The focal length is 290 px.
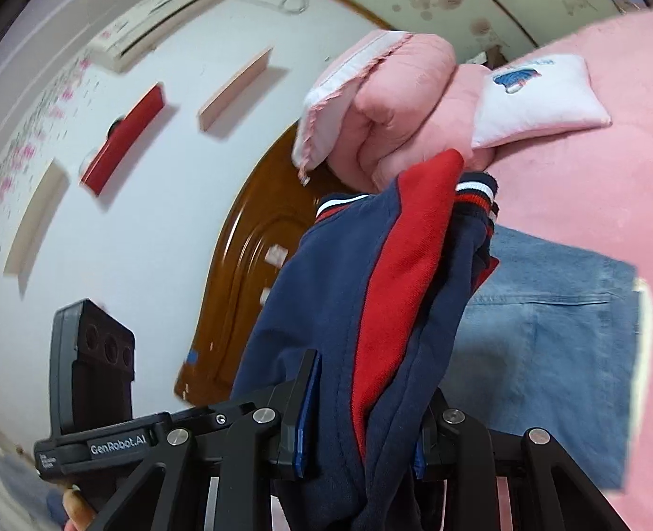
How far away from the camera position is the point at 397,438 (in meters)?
0.07

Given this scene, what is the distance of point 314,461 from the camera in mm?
73

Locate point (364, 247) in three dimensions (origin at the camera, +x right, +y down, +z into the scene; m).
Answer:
(0.014, -0.007, 0.107)

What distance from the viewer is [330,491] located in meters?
0.07

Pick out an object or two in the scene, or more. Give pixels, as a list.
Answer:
- wooden headboard (249, 287)

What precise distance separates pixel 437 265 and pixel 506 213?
0.85m

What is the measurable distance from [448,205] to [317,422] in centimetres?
8.3

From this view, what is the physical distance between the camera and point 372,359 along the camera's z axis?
8.3 centimetres

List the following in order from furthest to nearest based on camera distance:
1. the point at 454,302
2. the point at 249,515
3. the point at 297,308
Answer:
1. the point at 297,308
2. the point at 454,302
3. the point at 249,515

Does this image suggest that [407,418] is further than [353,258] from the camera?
No

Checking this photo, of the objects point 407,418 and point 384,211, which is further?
point 384,211

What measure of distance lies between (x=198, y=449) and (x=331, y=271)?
8.2cm

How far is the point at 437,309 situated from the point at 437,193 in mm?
40

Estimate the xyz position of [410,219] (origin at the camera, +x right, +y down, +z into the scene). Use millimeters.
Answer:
(28, -16, 96)

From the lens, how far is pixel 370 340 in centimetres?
8.7

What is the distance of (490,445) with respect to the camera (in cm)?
5.4

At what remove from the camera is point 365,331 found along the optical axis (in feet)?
0.29

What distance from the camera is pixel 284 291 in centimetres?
12.8
